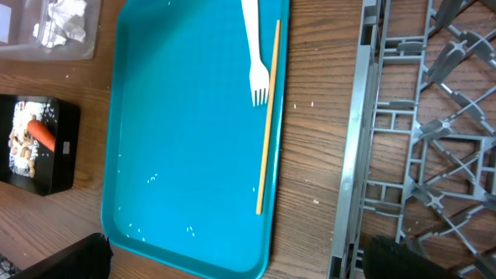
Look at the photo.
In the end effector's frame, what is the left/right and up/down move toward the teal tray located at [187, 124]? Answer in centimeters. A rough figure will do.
7 cm left, then 6 cm down
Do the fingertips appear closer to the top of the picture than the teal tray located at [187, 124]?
No
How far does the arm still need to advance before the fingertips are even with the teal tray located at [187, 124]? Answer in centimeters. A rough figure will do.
Around 30 cm
